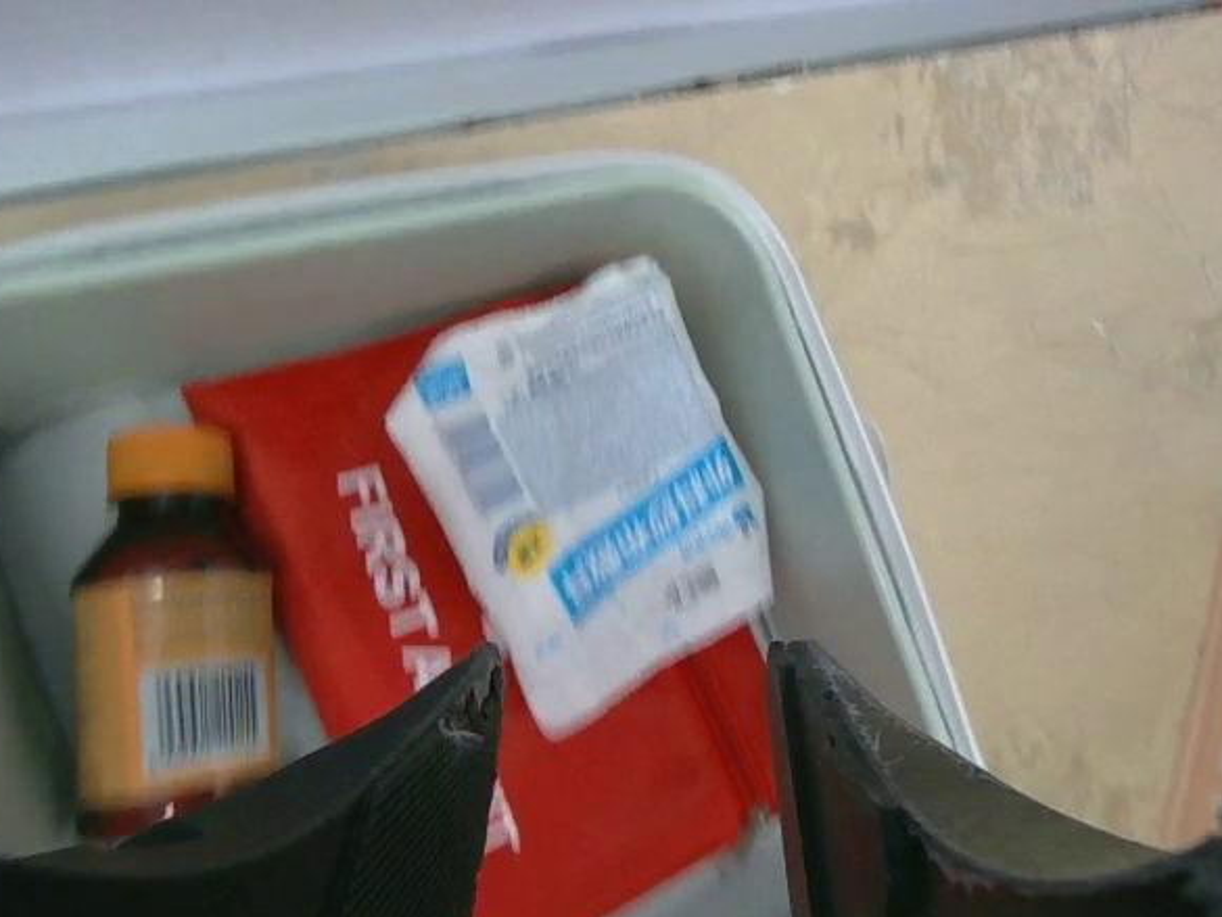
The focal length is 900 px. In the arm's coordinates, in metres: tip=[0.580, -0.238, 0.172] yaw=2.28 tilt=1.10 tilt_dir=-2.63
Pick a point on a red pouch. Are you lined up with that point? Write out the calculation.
Red pouch: at (629, 798)
Spot straight below the gripper: (491, 690)
Offset right in the image ≈ 0.038 m
Offset up in the image ≈ -0.033 m
Image right, in the arm's axes = (cos(yaw), sin(yaw)) = (cos(2.28), sin(2.28)) = (-0.651, 0.759)
Image up, in the arm's axes = (-sin(yaw), cos(yaw)) = (-0.759, -0.651)
Move = offset right * image right + offset up * image up = 0.038 * (-0.651, 0.759) + (-0.033) * (-0.759, -0.651) = (0.000, 0.050) m
Target = tip + move = (0.580, -0.238) + (0.000, 0.050) = (0.580, -0.188) m
Distance to move = sqrt(0.000^2 + 0.050^2) = 0.050 m
Lined up (within 0.02 m)? 0.050 >= 0.02, so no
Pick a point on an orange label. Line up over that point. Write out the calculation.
Orange label: at (174, 627)
Spot straight below the gripper: (491, 690)
Offset right in the image ≈ -0.084 m
Offset up in the image ≈ 0.010 m
Image right, in the arm's axes = (cos(yaw), sin(yaw)) = (cos(2.28), sin(2.28)) = (-0.651, 0.759)
Image up, in the arm's axes = (-sin(yaw), cos(yaw)) = (-0.759, -0.651)
Move = offset right * image right + offset up * image up = -0.084 * (-0.651, 0.759) + 0.010 * (-0.759, -0.651) = (0.047, -0.070) m
Target = tip + move = (0.580, -0.238) + (0.047, -0.070) = (0.627, -0.308) m
Distance to move = sqrt(0.047^2 + (-0.070)^2) = 0.084 m
Already lined up (within 0.02 m)? 0.084 >= 0.02, so no
